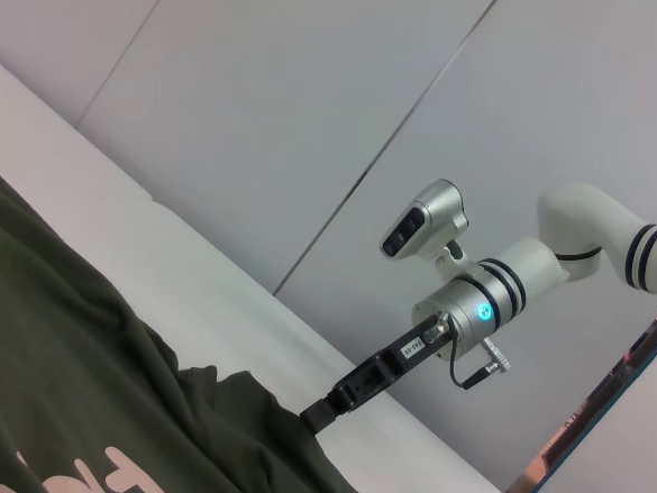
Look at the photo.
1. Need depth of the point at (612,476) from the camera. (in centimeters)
I'd estimate 231.4 cm.
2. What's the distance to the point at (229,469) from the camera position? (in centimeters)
41.8 cm, roughly.
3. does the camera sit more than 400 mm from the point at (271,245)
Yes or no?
Yes.
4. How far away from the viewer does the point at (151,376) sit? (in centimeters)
Maybe 45.7 cm.
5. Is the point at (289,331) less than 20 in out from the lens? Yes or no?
No.
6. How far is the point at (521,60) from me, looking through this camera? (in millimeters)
821 mm.
